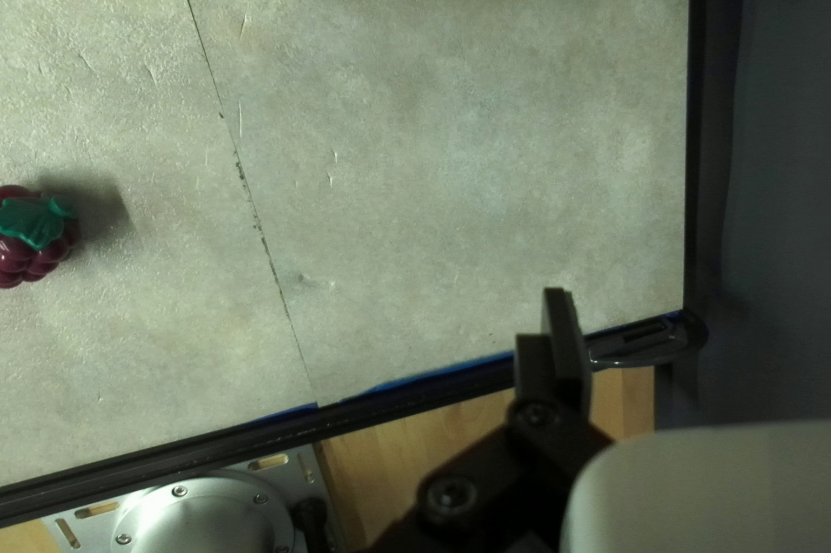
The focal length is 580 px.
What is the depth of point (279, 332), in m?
0.400
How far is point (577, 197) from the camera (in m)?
0.423
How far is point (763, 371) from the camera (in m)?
0.503
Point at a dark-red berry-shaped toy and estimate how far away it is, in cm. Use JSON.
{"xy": [25, 221], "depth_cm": 29.5}
